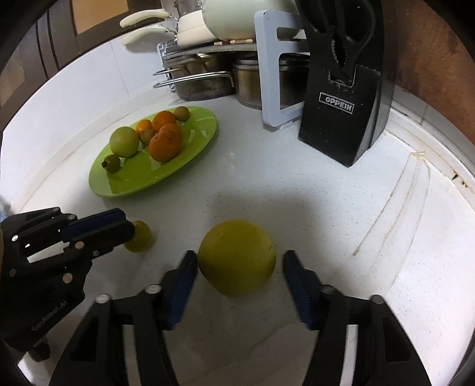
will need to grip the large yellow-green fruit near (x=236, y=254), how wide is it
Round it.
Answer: 0.04 m
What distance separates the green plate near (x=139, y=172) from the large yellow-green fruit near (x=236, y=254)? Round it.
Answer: 0.20 m
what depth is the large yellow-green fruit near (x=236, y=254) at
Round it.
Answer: 0.09 m
